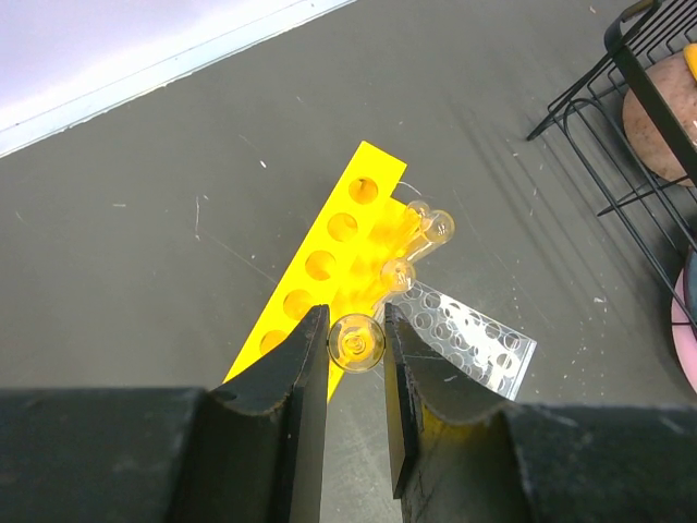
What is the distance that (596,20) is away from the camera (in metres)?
0.465

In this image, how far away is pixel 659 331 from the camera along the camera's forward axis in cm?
40.7

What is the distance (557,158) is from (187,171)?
366 millimetres

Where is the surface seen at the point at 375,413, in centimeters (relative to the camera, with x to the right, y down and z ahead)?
(1.8, 13.3, 37.3)

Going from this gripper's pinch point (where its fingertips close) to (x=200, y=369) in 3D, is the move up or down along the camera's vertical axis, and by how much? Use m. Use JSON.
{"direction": "down", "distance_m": 0.075}

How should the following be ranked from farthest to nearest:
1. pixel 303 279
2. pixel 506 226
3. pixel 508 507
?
pixel 506 226, pixel 303 279, pixel 508 507

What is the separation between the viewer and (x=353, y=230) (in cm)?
31.0

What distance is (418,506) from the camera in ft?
0.264

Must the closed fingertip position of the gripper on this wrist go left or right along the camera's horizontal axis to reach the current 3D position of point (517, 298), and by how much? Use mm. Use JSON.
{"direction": "right", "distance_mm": 154}

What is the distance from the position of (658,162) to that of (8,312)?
604 millimetres

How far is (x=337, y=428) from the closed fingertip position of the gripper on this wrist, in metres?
0.253

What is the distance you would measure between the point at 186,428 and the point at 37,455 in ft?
0.037

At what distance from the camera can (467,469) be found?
0.050 m

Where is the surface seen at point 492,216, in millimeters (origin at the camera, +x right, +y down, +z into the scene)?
(135, -45, 415)

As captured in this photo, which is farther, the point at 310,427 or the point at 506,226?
the point at 506,226

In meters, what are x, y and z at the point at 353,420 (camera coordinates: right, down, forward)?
(-0.001, 0.138, 0.371)

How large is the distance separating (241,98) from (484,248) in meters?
0.279

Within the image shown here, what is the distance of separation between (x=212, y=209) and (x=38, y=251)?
0.157 meters

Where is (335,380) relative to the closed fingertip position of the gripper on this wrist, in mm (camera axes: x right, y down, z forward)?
(-17, 83, 216)

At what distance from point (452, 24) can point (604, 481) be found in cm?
50.8

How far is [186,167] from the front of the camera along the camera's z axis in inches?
15.78

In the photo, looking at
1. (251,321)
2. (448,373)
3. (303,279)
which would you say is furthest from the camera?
(251,321)

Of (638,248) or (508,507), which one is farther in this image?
(638,248)

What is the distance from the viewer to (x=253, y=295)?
384 mm

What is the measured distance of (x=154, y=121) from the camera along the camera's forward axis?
0.406 meters

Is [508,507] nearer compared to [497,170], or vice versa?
[508,507]

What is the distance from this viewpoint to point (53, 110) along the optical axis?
0.403 metres
